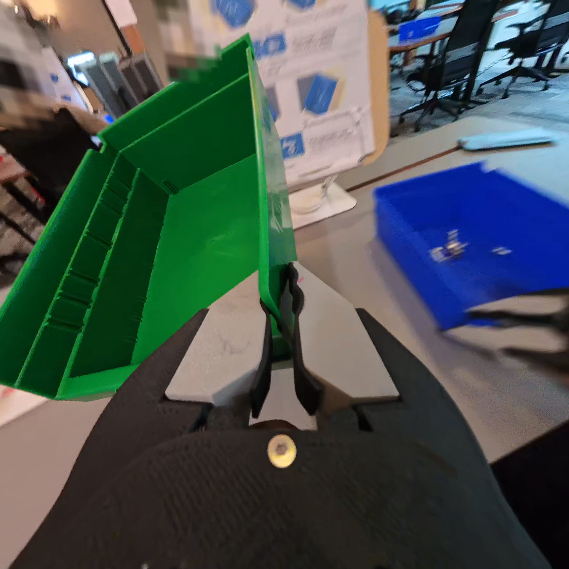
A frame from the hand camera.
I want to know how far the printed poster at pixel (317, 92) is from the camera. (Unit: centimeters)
Approximately 43.7 cm.
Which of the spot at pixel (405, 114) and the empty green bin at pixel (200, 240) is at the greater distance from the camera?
The spot at pixel (405, 114).
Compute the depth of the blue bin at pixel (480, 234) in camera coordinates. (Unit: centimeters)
Approximately 45.2 cm.
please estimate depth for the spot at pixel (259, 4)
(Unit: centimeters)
Approximately 37.1 cm.
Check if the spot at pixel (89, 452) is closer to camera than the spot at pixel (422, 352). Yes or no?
Yes.
